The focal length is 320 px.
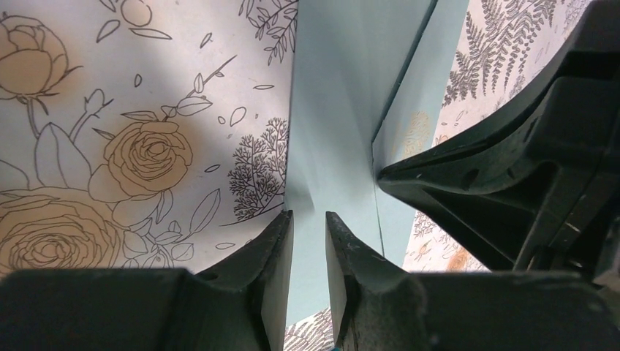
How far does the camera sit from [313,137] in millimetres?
144

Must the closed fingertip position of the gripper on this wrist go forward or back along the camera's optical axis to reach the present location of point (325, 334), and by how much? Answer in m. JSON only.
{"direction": "forward", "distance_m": 0.067}

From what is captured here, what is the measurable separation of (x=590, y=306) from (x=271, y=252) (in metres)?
0.073

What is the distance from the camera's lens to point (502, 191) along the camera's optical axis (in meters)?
0.096

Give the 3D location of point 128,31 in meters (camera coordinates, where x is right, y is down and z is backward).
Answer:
(-0.053, -0.042, -0.089)

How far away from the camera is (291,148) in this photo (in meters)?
0.139

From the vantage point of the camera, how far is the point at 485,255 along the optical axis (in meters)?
0.144

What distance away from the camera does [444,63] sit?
18.3cm

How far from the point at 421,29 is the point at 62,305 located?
0.580 feet

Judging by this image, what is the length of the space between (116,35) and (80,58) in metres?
0.012

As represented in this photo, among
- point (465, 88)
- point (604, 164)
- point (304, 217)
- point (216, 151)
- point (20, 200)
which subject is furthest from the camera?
point (465, 88)

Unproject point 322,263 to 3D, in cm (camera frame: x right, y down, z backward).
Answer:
(0.6, 5.0, -18.4)

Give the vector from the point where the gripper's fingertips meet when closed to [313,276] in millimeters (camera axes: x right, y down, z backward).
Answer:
(3, 39, -34)

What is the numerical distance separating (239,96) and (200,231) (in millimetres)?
56

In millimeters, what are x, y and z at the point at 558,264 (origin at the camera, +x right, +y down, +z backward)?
(76, 26, -95)

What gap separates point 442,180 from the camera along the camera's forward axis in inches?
4.84

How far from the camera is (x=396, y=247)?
23.0cm

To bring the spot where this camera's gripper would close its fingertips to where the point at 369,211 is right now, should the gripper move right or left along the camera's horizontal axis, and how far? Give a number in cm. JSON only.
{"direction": "right", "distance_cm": 3.8}

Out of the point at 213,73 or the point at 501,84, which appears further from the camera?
the point at 501,84

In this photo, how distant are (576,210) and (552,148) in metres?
0.021

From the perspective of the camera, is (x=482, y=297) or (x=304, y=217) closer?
(x=482, y=297)

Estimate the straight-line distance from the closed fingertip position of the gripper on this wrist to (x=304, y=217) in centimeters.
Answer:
1.1

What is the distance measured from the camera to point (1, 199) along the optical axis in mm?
86

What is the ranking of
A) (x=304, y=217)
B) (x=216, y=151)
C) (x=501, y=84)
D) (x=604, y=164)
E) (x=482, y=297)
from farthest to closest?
(x=501, y=84) > (x=304, y=217) > (x=216, y=151) > (x=604, y=164) > (x=482, y=297)

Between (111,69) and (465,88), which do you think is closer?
(111,69)

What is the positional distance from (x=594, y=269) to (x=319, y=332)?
16.3 cm

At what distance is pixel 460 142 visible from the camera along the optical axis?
12.6 cm
